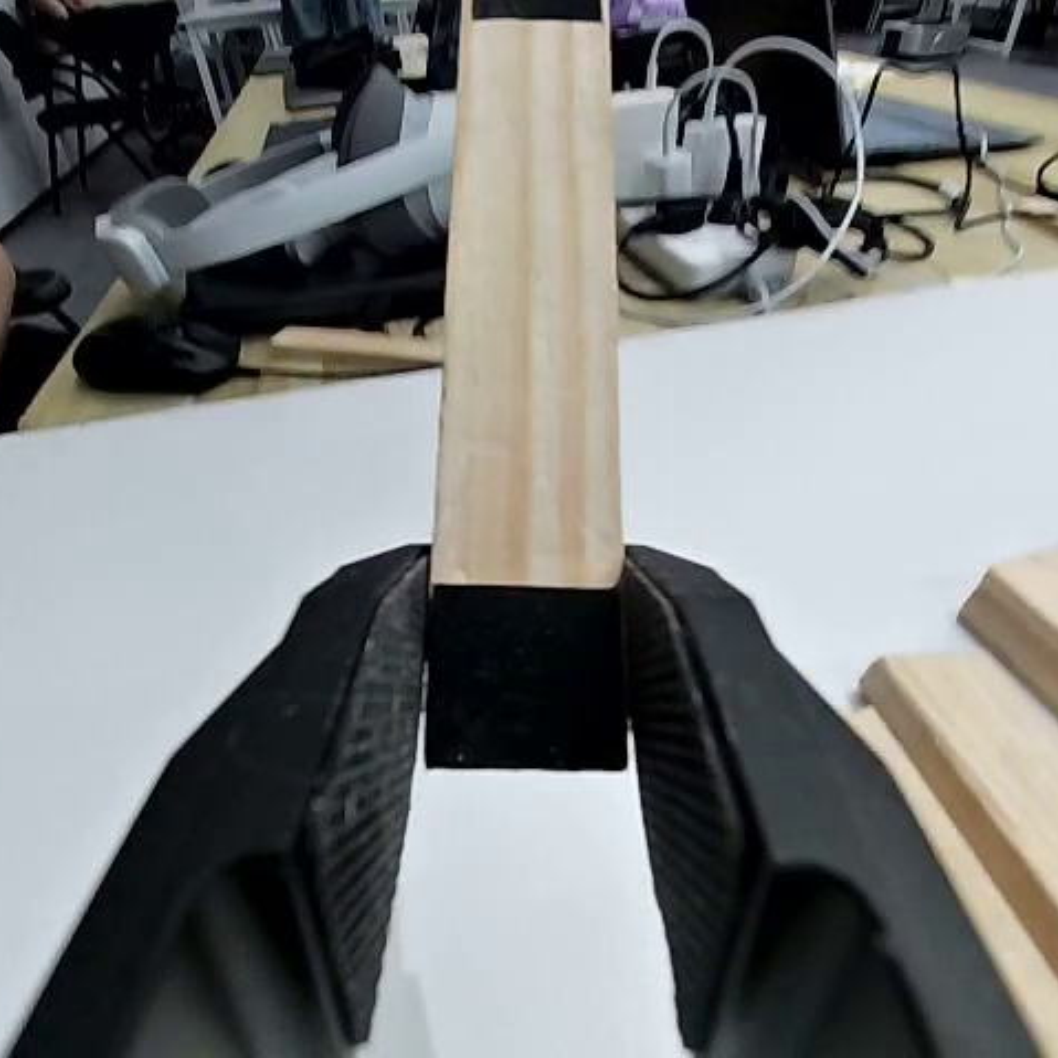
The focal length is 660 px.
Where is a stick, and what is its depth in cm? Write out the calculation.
Position in the image: (529, 308)
Edges: (442, 384), (617, 384)
Apparent size = 617 - 442 = 175 px
Actual size: about 2.8 cm
Distance = focal length * actual size / apparent size = 660 * 2.8 / 175 = 10.6 cm
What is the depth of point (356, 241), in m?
0.49
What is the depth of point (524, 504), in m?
0.10
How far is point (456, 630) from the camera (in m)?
0.10
